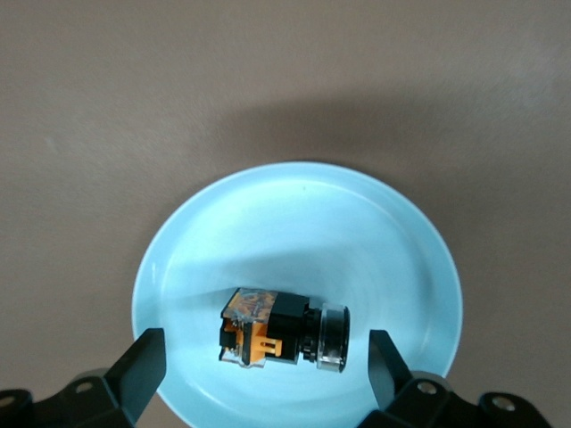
- which is deeper the spot at (x=362, y=339) or the orange switch near (x=283, y=327)
- The more distant is the spot at (x=362, y=339).
- How far away from the viewer does the spot at (x=481, y=34) sit? Answer in m.
- That's 0.178 metres.
- Estimate the distance between the camera and the spot at (x=541, y=367). Answer in m.
- Its depth is about 0.223 metres.
